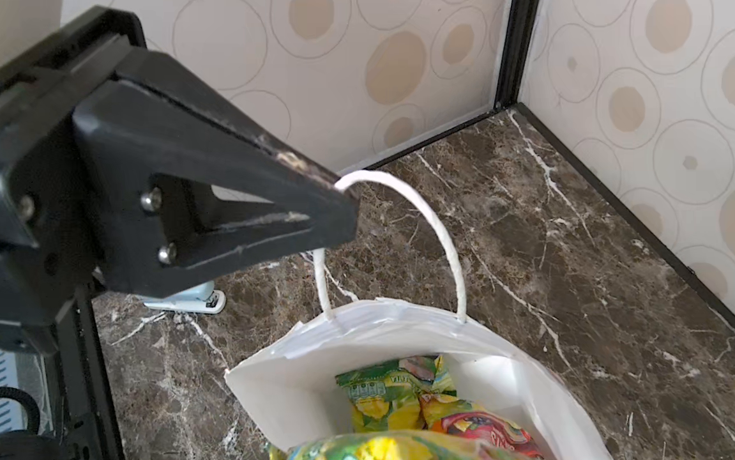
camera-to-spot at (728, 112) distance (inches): 18.3
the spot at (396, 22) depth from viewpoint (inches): 24.6
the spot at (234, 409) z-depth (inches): 19.7
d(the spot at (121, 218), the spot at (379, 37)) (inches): 21.6
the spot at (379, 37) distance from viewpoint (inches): 24.6
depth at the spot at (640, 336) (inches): 19.5
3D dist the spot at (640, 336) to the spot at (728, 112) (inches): 10.2
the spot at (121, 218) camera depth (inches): 5.6
